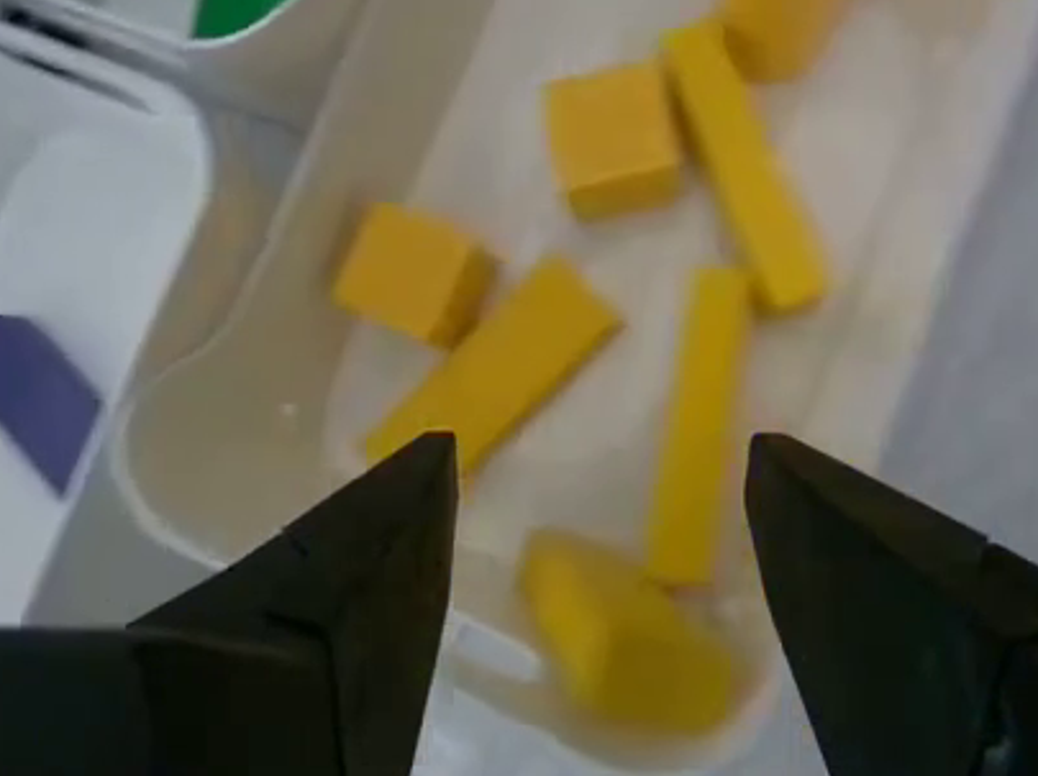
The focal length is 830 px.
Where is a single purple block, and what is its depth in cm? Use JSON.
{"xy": [26, 398], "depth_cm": 25.2}
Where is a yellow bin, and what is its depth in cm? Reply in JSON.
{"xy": [444, 121], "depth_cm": 24.7}
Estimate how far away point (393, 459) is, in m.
0.098
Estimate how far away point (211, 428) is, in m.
0.193
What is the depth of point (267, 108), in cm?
19.3
